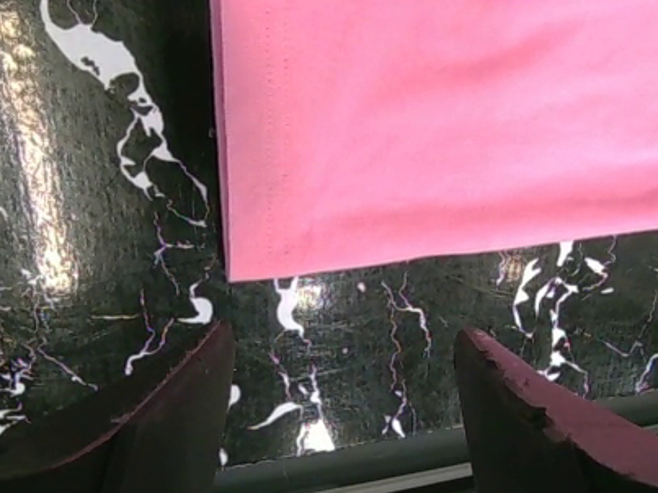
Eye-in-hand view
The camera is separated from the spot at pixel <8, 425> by 25 cm.
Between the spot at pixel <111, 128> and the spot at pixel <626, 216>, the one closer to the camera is the spot at pixel <111, 128>.
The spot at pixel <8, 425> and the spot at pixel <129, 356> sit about 5 cm from each other.
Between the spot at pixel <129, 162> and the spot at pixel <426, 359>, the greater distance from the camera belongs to the spot at pixel <426, 359>.
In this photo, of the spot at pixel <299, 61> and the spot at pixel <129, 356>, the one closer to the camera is the spot at pixel <299, 61>.
